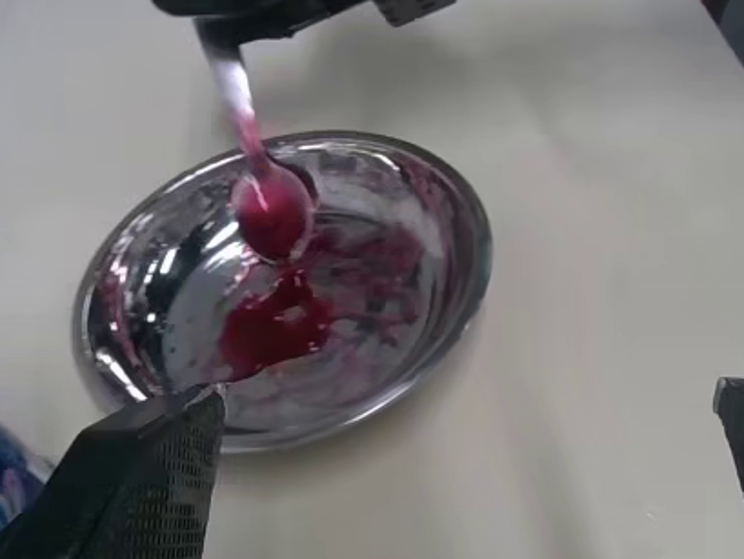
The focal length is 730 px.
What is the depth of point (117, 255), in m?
0.251
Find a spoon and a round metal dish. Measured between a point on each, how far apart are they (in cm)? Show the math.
Spoon: pixel (271, 197), depth ~ 25.5 cm
Round metal dish: pixel (401, 266), depth ~ 25.4 cm
Offset across the image ~ 5.1 cm
Depth offset = 25.5 - 25.4 = 0.1 cm
Straight-line distance = sqrt(offset across the image**2 + depth offset**2) = sqrt(5.1**2 + 0.1**2) = 5.1 cm
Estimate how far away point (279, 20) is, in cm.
25.8
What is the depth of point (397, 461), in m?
0.212
